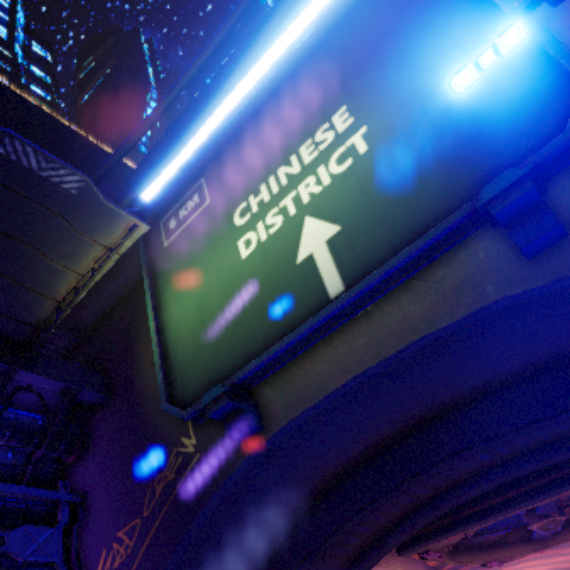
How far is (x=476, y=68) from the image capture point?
5.72m

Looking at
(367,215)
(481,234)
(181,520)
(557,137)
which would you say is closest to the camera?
(557,137)

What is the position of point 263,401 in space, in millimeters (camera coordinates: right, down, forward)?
(-397, 2030, 9068)

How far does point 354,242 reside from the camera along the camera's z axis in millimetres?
8351

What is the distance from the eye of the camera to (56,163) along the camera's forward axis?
8398mm

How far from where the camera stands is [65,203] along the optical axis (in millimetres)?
8963

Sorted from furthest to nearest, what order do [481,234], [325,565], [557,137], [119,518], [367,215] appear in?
1. [325,565]
2. [119,518]
3. [367,215]
4. [481,234]
5. [557,137]

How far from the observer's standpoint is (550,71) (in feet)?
24.4

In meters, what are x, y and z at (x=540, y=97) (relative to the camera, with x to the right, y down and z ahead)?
(3.01, -2.16, 7.38)

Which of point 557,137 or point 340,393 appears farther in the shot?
point 340,393

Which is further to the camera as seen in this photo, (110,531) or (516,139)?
(110,531)

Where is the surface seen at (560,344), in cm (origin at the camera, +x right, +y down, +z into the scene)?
(397, 95, 837)

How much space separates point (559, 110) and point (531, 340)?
9.92ft

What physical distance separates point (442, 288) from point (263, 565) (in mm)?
6869

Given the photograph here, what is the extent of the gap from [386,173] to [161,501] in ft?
22.8

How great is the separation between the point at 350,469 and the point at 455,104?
21.1 ft

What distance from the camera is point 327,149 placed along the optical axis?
9.61 meters

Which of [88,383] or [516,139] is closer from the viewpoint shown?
[516,139]

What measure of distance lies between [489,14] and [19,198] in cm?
739

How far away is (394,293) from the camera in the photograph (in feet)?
27.2

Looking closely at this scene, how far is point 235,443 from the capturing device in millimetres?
9059

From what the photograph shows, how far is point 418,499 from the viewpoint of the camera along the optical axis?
11.1 metres

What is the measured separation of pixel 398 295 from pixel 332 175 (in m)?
2.35
